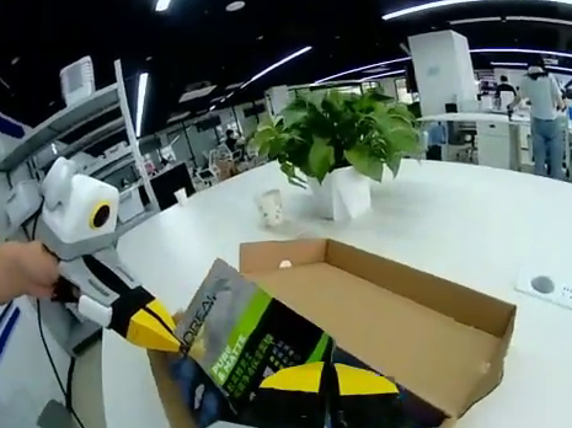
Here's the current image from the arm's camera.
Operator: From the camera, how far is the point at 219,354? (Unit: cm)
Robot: 15.7 centimetres.
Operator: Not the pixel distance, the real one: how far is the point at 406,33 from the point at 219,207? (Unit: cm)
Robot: 550.9 centimetres.
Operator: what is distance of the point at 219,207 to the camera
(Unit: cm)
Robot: 104.7 centimetres.
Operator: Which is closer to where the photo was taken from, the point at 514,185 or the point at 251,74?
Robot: The point at 514,185.
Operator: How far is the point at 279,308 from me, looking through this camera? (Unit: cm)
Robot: 14.7 centimetres.
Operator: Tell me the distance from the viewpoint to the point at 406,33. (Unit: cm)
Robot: 404.1 centimetres.
